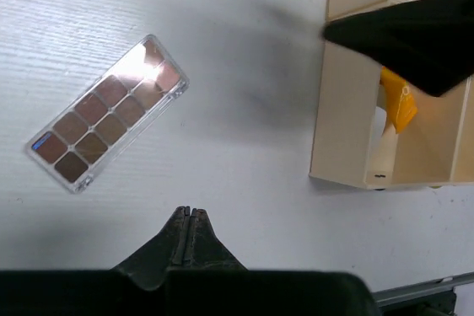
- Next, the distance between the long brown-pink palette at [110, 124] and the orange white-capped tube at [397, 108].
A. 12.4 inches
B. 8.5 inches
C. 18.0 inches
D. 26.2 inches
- A
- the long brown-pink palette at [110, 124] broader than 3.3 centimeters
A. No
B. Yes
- B
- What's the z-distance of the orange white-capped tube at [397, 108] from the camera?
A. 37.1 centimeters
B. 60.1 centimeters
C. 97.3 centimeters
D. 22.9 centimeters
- A
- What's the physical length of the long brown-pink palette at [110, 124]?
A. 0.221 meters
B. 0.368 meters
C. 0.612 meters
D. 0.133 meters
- D
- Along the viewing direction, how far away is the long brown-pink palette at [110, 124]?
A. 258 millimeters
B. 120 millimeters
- A
